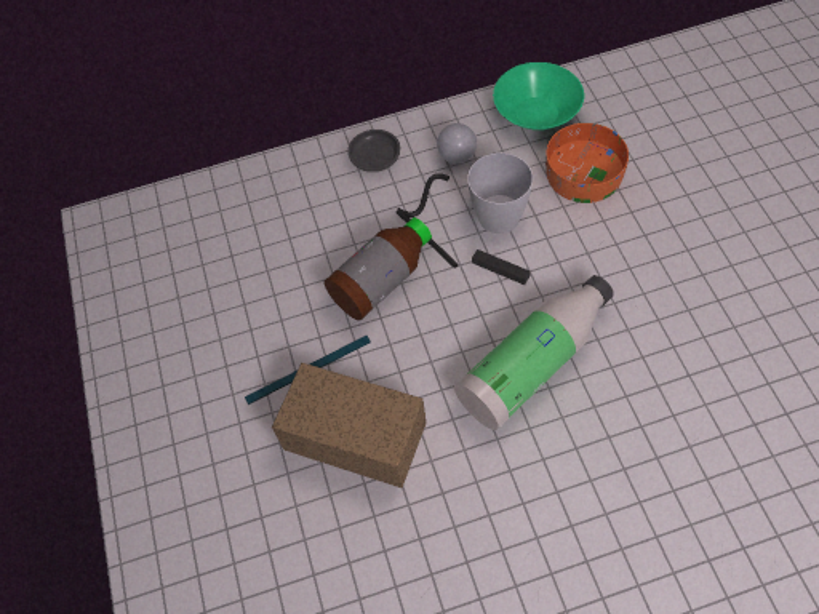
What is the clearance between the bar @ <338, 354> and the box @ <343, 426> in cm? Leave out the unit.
1.6

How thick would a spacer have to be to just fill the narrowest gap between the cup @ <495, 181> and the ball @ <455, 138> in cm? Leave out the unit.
4.7

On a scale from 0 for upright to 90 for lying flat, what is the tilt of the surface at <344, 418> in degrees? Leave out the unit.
90

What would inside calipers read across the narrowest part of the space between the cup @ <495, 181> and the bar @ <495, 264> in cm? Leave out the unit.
3.0

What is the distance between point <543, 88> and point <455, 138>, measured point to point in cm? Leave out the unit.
15.3

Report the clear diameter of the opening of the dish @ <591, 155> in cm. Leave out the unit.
8.8

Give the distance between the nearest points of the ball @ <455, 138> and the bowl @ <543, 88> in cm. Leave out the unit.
4.0

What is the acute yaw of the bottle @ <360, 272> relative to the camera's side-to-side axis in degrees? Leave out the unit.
47

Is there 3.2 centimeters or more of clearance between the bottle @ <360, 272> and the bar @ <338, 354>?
no

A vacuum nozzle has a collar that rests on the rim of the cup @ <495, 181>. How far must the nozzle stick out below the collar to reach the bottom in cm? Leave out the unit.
6.0

